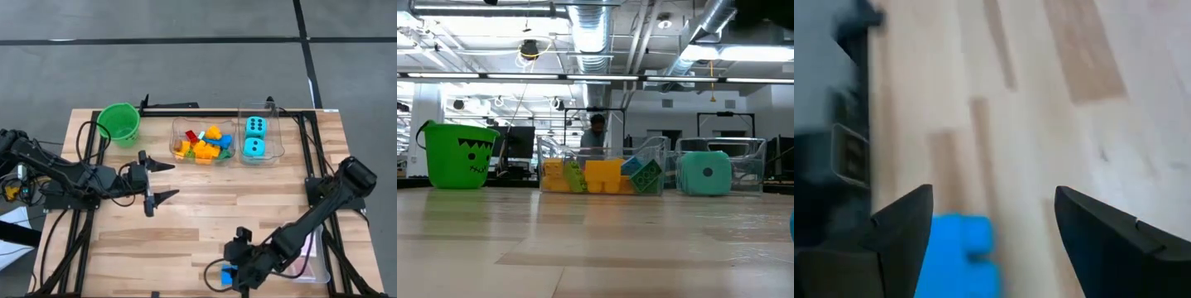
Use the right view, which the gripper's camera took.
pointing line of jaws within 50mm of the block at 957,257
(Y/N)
N
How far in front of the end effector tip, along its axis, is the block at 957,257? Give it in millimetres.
50mm
